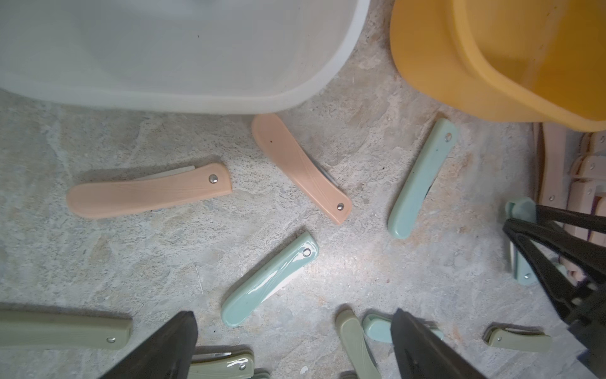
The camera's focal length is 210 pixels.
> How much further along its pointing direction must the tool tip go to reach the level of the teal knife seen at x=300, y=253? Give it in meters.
Roughly 0.071 meters.
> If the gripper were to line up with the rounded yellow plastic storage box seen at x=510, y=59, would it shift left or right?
My answer: right.
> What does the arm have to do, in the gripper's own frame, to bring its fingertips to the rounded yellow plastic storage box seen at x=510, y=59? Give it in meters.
It's 0.172 meters to the right, 0.104 meters up and 0.136 meters forward in the gripper's frame.
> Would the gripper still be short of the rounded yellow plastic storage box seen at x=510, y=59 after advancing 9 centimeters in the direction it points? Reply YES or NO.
YES
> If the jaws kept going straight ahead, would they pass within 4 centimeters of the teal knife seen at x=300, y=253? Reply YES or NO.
YES
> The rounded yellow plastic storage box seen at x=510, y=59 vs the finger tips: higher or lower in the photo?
The rounded yellow plastic storage box seen at x=510, y=59 is higher in the photo.
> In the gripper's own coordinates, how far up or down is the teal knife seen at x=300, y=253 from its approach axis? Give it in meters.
The up/down offset of the teal knife seen at x=300, y=253 from the tool axis, in the tool frame, is 0.026 meters down.
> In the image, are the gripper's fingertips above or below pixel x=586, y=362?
In the image, the gripper's fingertips are above pixel x=586, y=362.
